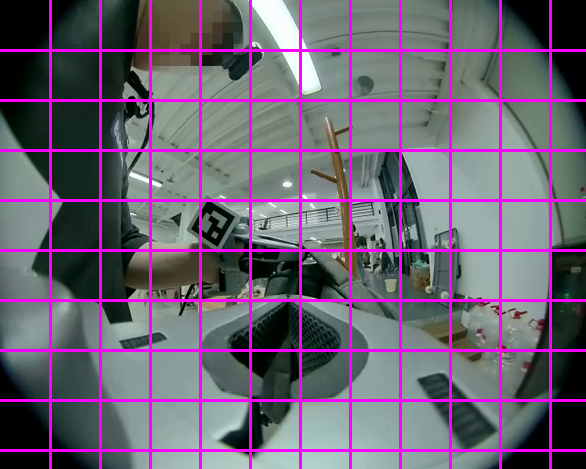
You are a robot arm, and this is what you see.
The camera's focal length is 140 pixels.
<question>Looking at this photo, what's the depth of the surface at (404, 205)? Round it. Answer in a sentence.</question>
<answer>The surface at (404, 205) is at a depth of 3.7 metres.</answer>
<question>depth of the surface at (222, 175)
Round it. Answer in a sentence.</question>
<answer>Looking through the camera, the surface at (222, 175) is about 2.6 metres away.</answer>
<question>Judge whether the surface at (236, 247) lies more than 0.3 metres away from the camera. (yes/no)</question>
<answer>no</answer>
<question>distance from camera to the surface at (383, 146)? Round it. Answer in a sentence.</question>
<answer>The surface at (383, 146) appears at a camera distance of 1.6 metres.</answer>
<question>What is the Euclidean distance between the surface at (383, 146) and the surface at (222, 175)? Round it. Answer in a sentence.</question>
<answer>The distance separating the surface at (383, 146) and the surface at (222, 175) is roughly 2.9 metres.</answer>
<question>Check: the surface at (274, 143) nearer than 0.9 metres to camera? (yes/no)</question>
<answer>no</answer>
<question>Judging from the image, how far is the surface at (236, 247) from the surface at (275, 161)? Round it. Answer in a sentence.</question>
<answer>The distance separating the surface at (236, 247) and the surface at (275, 161) is roughly 2.4 metres.</answer>
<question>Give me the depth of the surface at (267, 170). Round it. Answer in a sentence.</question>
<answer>Looking through the camera, the surface at (267, 170) is about 2.3 metres away.</answer>
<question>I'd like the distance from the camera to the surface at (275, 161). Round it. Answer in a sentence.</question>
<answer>The surface at (275, 161) has a depth from the camera of 2.2 metres.</answer>
